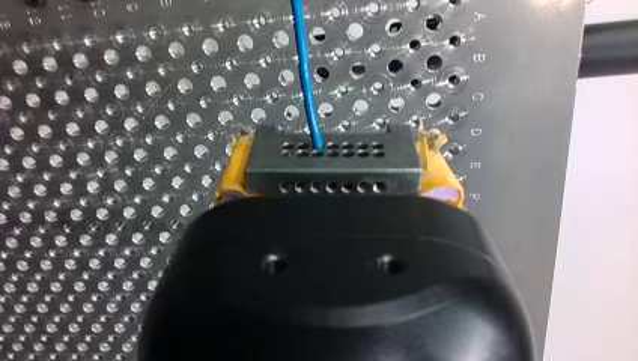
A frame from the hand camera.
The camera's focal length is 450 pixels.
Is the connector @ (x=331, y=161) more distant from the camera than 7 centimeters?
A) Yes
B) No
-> A) Yes
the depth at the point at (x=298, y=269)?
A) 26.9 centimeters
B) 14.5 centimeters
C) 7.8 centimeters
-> C) 7.8 centimeters
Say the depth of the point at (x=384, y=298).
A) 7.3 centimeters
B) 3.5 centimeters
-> A) 7.3 centimeters
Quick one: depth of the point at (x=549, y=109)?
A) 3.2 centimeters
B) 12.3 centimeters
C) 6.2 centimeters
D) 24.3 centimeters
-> D) 24.3 centimeters
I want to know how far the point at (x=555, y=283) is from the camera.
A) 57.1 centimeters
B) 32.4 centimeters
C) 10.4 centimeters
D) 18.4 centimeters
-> B) 32.4 centimeters
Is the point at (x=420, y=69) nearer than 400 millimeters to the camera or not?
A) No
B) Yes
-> B) Yes
